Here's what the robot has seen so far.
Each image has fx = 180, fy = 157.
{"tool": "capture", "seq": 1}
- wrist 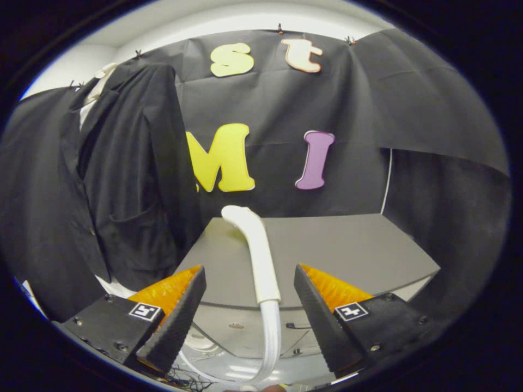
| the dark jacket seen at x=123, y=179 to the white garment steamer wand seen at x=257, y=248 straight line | 28.6cm |
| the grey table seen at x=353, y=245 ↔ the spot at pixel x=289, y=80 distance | 74.4cm |
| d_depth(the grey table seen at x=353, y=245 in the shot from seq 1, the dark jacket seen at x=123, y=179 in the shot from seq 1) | 8.8cm |
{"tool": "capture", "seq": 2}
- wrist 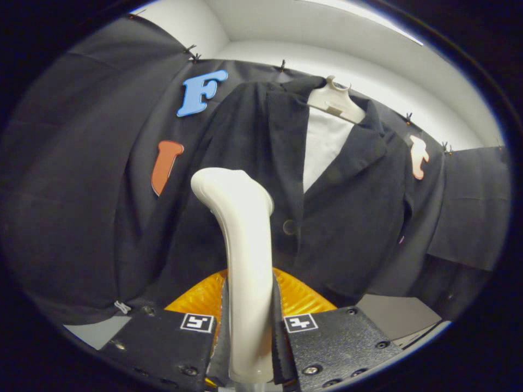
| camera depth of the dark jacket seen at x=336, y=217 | 22.8cm |
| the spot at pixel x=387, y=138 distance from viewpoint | 25.9cm |
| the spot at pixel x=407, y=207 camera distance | 24.2cm |
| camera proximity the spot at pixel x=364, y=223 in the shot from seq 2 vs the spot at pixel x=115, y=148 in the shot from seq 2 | The spot at pixel x=364, y=223 in the shot from seq 2 |
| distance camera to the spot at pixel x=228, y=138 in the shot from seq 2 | 24.6cm |
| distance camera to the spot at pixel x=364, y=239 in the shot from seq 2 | 22.9cm |
